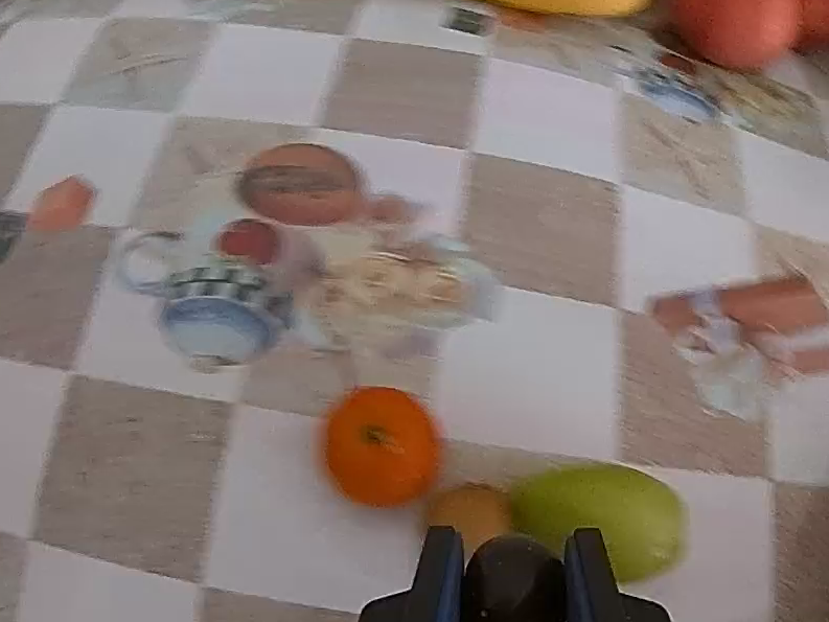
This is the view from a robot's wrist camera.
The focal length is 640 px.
[request] Toward the orange at (383, 445) in the image: is the small dark round fruit at (511, 597) moved up or down?
[reply] Up.
[request] Is the orange at (383, 445) positioned nearer to the camera than the small dark round fruit at (511, 597), or farther away from it? Answer with closer or farther.
[reply] Farther.
[request] In the robot's view, is the orange at (383, 445) wider than 0.017 m? True or false?
[reply] True.
[request] For the orange at (383, 445), the stationary target, which direction must the small dark round fruit at (511, 597) be moved horizontally in the image?
[reply] Left.
